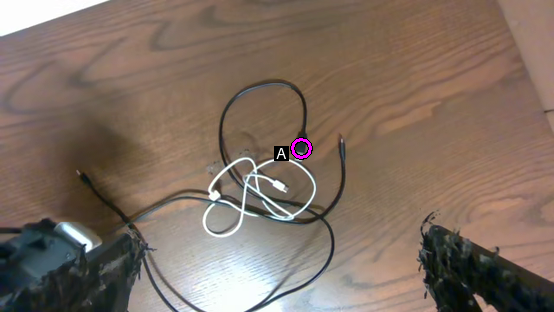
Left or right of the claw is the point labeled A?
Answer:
Right
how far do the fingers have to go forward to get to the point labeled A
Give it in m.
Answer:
~0.327 m
